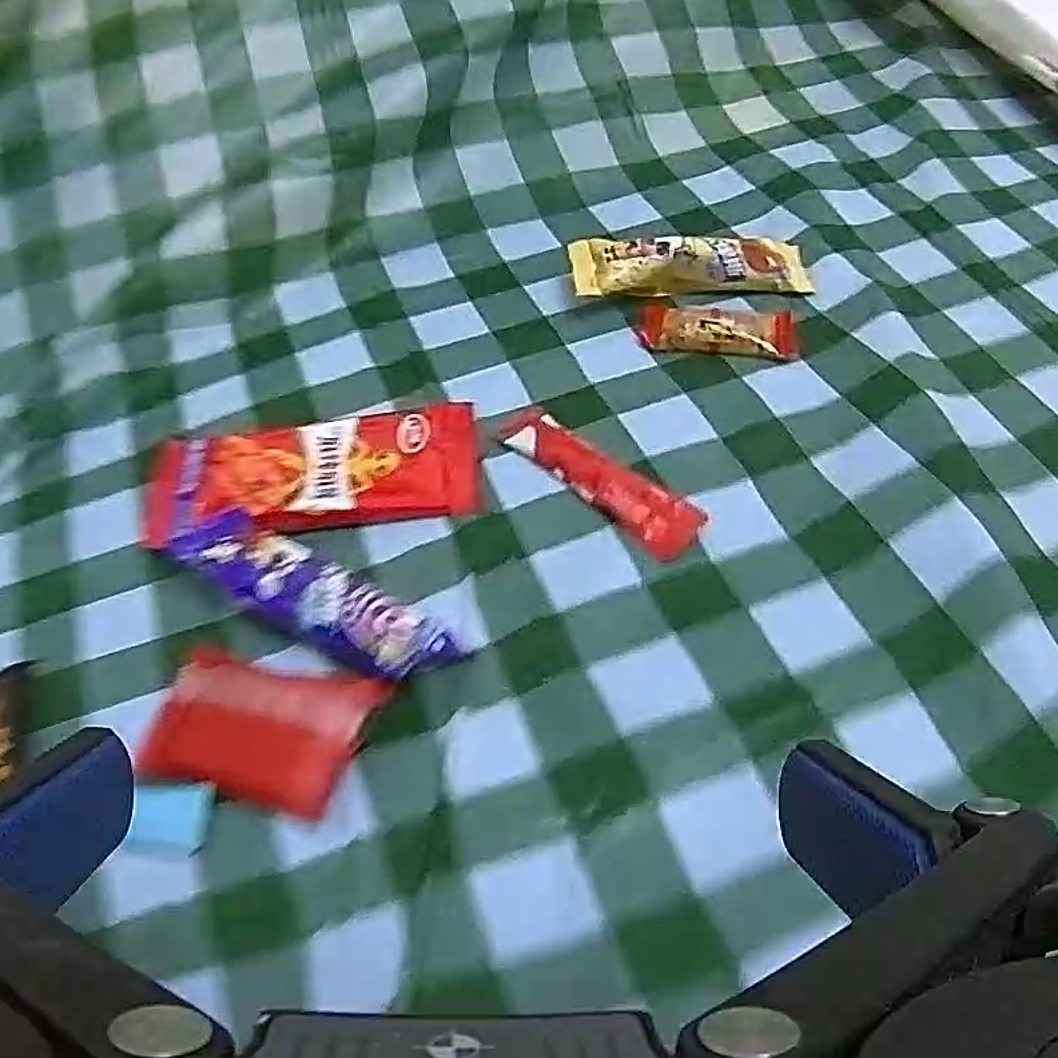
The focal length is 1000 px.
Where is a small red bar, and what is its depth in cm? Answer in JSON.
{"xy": [718, 331], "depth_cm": 43.3}
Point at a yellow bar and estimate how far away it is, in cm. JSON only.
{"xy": [688, 265], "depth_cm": 45.3}
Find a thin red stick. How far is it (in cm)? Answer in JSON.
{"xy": [601, 482], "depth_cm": 37.9}
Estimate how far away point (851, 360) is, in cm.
41.1
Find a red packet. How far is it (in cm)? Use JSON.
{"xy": [261, 730], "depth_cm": 31.5}
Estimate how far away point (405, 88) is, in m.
0.512
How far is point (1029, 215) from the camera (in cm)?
47.8
